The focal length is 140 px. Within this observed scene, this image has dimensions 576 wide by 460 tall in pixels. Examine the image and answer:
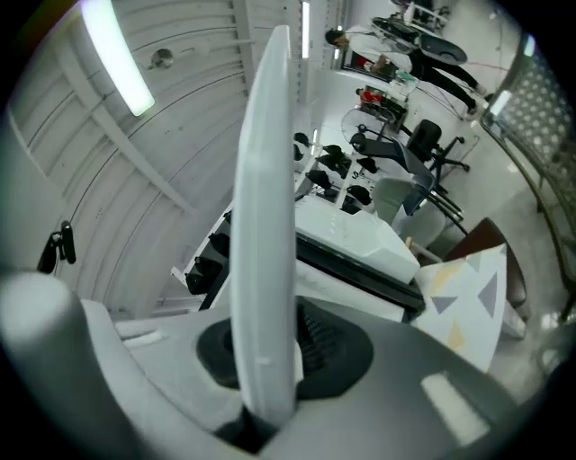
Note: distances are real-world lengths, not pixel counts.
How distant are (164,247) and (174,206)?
62.6 centimetres

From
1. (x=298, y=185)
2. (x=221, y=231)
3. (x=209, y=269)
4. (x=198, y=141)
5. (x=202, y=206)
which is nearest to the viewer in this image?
(x=209, y=269)

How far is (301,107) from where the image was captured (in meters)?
3.170

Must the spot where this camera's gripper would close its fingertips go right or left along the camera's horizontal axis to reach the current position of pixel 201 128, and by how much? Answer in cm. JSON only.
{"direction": "left", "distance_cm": 116.9}

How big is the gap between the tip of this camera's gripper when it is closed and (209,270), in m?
0.989

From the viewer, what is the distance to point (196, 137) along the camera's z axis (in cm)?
138.4

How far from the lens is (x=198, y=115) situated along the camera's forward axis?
1226mm

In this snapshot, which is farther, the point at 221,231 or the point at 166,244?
the point at 166,244

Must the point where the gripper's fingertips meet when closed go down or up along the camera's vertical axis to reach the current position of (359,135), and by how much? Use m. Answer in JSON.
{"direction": "up", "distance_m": 1.099}

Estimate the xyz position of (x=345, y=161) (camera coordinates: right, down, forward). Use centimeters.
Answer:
(63.6, -77.3, 138.8)

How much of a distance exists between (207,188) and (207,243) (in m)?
1.346

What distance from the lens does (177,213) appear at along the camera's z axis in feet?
5.289

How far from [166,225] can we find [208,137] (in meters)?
1.388

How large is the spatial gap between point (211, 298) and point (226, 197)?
2.271m

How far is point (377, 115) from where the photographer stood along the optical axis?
2.842 m

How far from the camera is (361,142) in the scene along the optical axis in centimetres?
120.9

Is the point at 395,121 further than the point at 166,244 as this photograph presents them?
Yes

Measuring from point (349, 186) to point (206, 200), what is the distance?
2.069m

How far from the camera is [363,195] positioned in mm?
1148

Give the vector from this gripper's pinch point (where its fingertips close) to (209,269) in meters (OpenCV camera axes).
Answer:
(-0.574, 0.246, 0.772)

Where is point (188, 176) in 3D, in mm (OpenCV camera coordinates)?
(-1398, -729, 1560)

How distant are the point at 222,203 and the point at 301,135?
1.650m

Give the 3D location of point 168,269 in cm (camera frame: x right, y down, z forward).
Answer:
(-186.7, 62.5, 164.6)

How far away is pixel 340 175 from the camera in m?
1.466

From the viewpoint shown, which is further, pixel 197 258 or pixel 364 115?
pixel 364 115

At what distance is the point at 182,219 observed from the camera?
170.7 centimetres

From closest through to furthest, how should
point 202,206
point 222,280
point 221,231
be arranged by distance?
point 222,280 < point 221,231 < point 202,206
